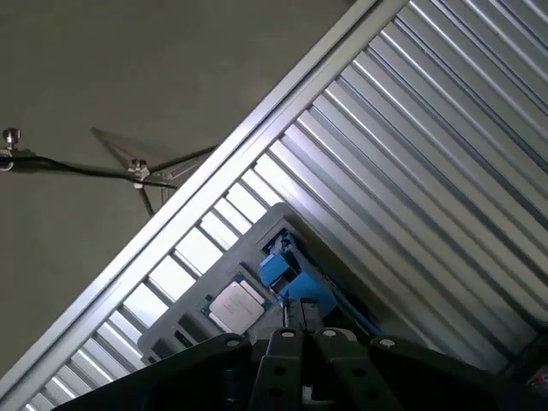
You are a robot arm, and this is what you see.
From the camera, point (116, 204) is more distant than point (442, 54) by 80 cm.
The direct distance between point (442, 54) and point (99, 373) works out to 47 cm.
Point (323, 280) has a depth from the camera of 20 cm.
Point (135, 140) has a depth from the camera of 109 cm.
